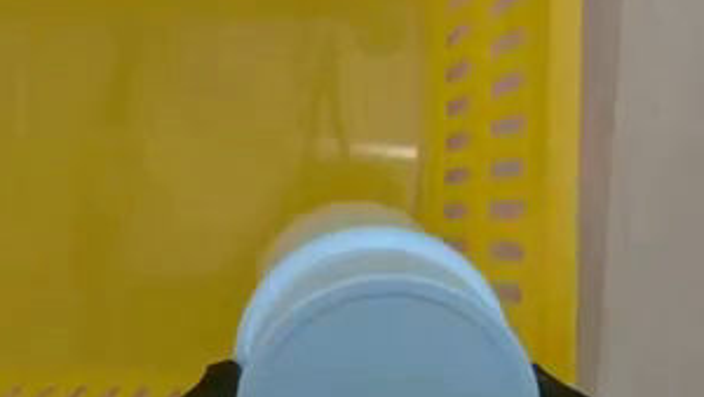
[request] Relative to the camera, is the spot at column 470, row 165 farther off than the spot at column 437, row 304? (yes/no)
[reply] Yes.
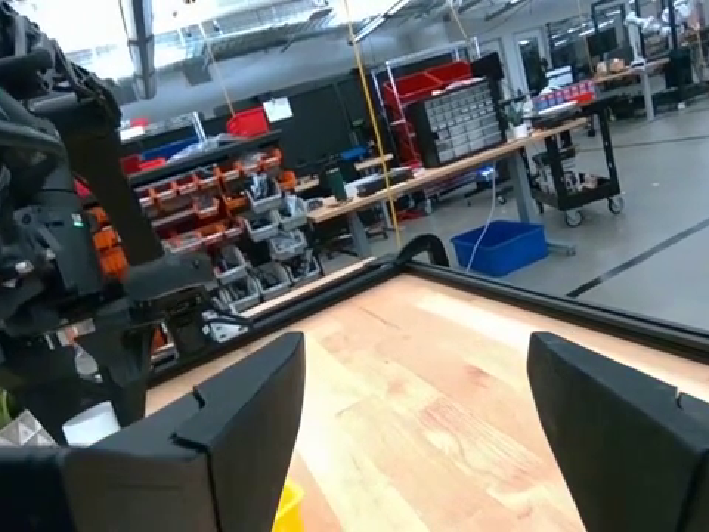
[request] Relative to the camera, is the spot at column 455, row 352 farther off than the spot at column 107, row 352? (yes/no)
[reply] Yes.
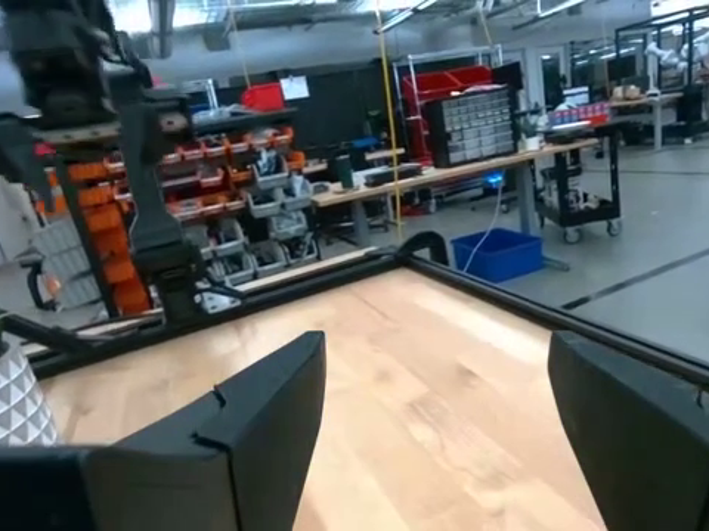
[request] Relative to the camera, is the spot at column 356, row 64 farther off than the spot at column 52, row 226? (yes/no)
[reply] Yes.
